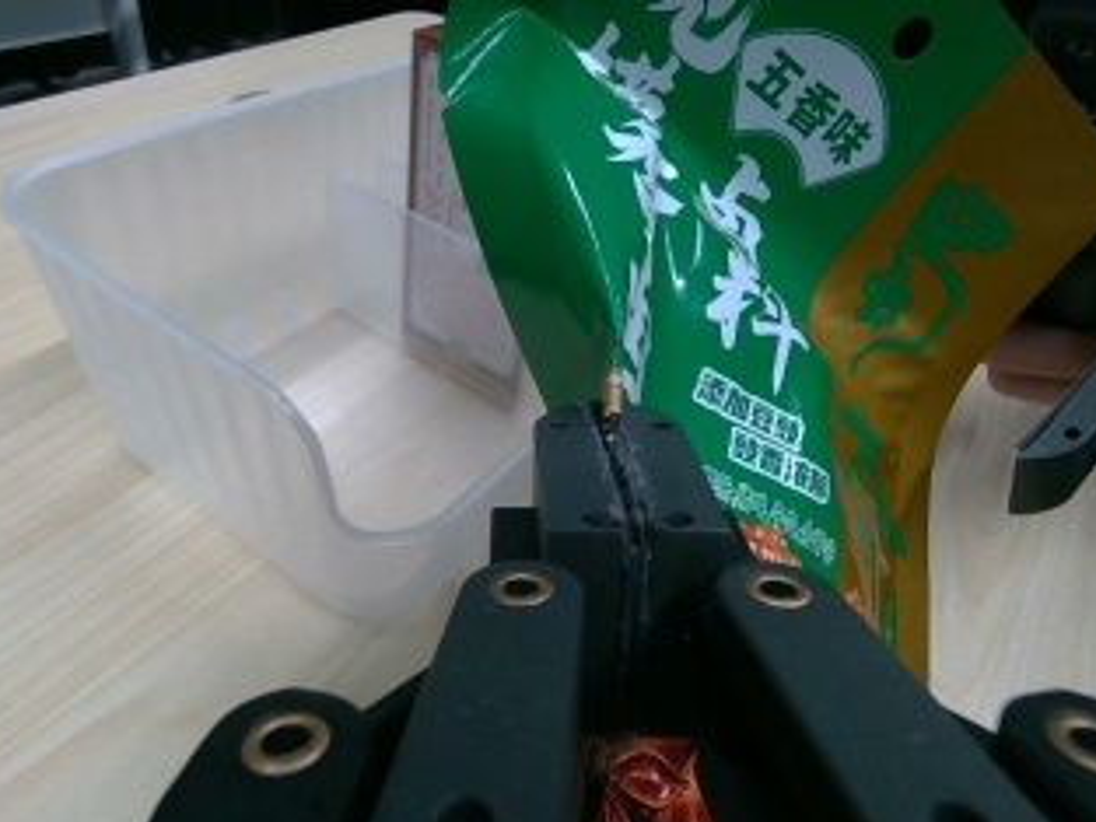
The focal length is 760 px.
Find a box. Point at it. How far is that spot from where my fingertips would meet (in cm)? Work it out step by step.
Where the fingertips would meet: at (600, 470), depth: about 11.4 cm
Box: at (222, 232), depth: about 26.7 cm
Forward = object depth - fingertip depth = 26.7 - 11.4 = 15.3 cm
Right of the fingertips: about -12.0 cm
Down from the fingertips: about -7.4 cm
Straight-line distance = sqrt(forward^2 + right^2 + down^2) = sqrt(15.3^2 + (-12.0)^2 + (-7.4)^2) = 20.8 cm
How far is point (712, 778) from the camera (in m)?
0.074
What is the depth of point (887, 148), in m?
0.145
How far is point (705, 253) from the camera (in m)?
0.139
